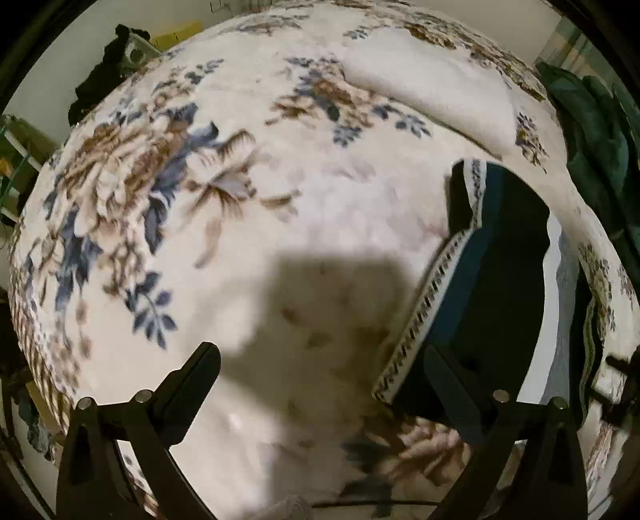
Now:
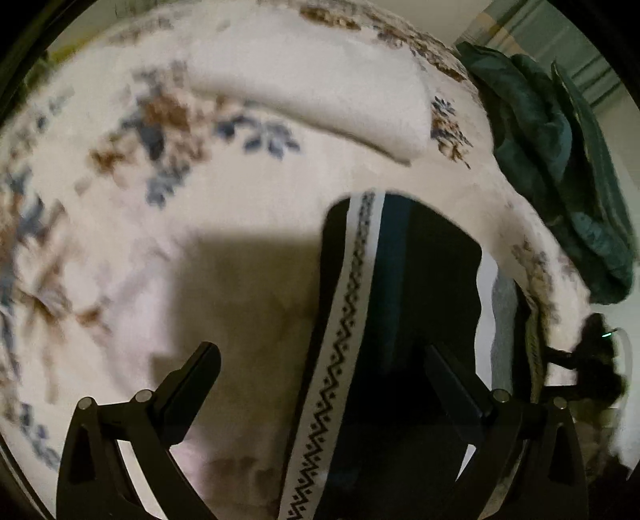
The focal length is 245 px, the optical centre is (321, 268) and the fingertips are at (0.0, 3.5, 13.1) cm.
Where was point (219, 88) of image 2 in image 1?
[370, 83]
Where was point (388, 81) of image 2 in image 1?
[486, 95]
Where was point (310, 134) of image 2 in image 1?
[435, 126]
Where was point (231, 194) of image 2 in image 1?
[392, 151]
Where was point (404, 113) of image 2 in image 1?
[498, 120]
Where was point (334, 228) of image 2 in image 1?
[456, 178]
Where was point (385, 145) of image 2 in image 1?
[485, 143]
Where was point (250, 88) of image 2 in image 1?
[394, 88]
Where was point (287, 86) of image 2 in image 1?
[421, 92]
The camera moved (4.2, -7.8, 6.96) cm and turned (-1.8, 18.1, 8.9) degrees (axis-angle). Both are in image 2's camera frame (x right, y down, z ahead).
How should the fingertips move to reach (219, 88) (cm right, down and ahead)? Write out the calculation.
Same point in image 1: (370, 83)
Lens distortion: too large to triangulate
Estimated depth ≈ 16.6 cm
Right of the camera ≈ -9.5 cm
Down from the camera ≈ -16.7 cm
From the fingertips = (right, down, depth) - fingertips = (-9.5, -16.7, 16.6) - (0.0, 3.5, 13.1) = (-9.5, -20.2, 3.5) cm
If I closed now, would that point be between the fingertips? no
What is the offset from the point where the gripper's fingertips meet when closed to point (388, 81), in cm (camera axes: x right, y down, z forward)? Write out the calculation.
Same point in image 1: (486, 95)
Lens distortion: too large to triangulate
Estimated depth ≈ 20.1 cm
Right of the camera ≈ 7.3 cm
Down from the camera ≈ -20.4 cm
From the fingertips = (right, down, depth) - fingertips = (7.3, -20.4, 20.1) - (0.0, 3.5, 13.1) = (7.3, -23.9, 7.0) cm
If I closed now, would that point be between the fingertips? no
